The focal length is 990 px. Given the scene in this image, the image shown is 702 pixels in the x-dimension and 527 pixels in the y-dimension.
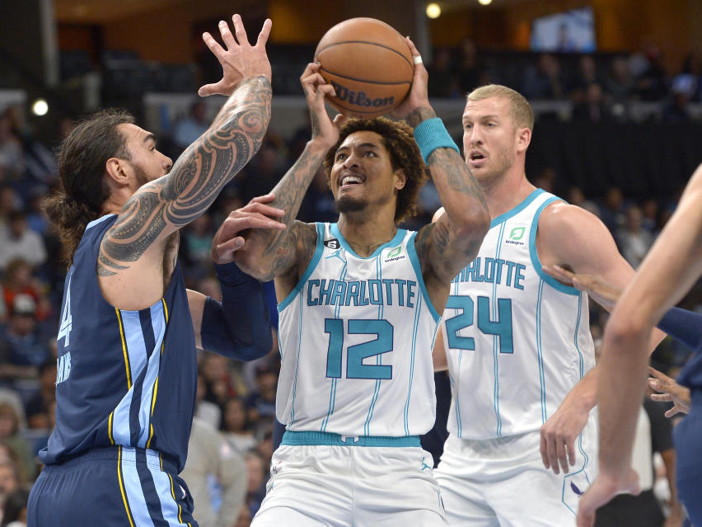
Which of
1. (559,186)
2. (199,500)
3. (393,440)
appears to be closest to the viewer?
(393,440)

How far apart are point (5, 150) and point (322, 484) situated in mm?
11525

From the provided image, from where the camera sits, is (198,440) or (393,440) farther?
(198,440)

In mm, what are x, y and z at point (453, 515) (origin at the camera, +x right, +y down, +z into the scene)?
(473, 1162, 4579)

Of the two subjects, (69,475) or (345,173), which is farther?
(345,173)

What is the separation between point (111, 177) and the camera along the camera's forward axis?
12.7ft

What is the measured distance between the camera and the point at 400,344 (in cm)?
421

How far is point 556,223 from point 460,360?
0.79 metres

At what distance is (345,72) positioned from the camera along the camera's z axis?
169 inches

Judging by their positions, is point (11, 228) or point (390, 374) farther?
point (11, 228)

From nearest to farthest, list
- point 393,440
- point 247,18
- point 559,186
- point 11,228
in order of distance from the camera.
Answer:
point 393,440 < point 11,228 < point 559,186 < point 247,18

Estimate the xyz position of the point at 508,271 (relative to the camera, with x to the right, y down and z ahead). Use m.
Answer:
(0.75, 0.04, 4.73)

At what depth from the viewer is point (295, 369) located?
426 cm

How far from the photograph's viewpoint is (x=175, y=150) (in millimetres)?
14140

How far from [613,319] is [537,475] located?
2.11 meters

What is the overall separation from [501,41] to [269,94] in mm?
25161

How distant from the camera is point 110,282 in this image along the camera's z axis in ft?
11.7

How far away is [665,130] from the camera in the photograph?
18295 millimetres

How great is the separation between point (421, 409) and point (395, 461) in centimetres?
26

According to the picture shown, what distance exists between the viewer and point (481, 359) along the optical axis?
184 inches

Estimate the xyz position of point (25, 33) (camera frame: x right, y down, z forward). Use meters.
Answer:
(-6.26, -4.42, 19.15)

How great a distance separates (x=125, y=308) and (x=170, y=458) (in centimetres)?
58

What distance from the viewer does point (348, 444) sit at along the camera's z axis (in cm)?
410
